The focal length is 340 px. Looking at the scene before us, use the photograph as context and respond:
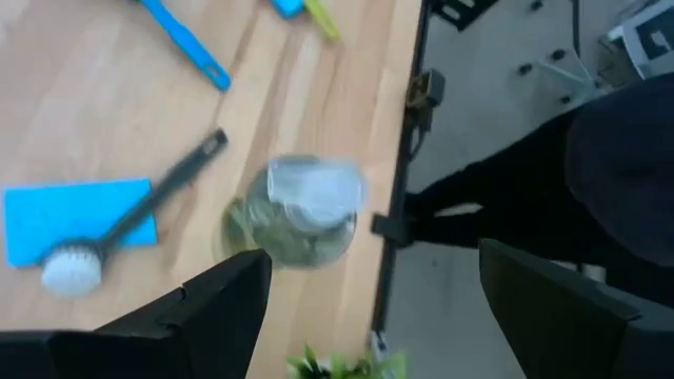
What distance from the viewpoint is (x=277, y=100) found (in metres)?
0.406

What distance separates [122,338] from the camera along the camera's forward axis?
46 millimetres

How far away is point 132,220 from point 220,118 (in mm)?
140

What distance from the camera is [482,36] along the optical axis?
73.49 inches

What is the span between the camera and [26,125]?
11.83 inches

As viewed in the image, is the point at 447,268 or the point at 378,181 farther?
the point at 447,268

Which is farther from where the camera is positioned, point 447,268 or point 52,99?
point 447,268

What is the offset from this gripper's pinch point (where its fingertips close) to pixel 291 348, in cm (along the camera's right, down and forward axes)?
(-6.0, 14.1, 23.9)

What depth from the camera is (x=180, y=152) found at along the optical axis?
1.143 ft

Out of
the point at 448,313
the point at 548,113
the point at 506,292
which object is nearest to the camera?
the point at 506,292

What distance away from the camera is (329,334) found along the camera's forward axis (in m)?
0.367

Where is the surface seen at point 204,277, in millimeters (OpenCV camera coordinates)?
(-32, 20, 81)

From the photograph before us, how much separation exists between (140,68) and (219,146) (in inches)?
4.43

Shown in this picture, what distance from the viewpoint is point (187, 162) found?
33.7cm

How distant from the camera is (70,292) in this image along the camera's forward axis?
0.262 meters

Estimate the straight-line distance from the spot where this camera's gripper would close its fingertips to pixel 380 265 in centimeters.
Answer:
31.0

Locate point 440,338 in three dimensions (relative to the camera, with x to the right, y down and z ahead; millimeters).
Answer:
(405, 584, 1363)

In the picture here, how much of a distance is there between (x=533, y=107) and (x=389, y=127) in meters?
1.805

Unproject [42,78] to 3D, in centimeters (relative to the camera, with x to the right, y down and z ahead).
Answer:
(-27.6, -10.6, 31.3)

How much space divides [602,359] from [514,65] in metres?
2.211

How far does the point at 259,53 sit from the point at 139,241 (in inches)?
9.92

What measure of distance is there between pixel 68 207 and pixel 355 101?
0.328 m

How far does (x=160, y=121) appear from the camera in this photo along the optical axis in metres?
0.347

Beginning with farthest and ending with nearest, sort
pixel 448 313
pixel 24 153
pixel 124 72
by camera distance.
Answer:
pixel 448 313 → pixel 124 72 → pixel 24 153

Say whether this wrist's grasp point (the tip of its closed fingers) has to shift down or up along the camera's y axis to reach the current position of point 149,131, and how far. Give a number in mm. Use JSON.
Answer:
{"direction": "up", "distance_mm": 81}

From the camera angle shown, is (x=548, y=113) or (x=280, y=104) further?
(x=548, y=113)

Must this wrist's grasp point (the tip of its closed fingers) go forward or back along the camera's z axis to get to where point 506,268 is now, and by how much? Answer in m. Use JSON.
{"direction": "back", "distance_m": 0.020}
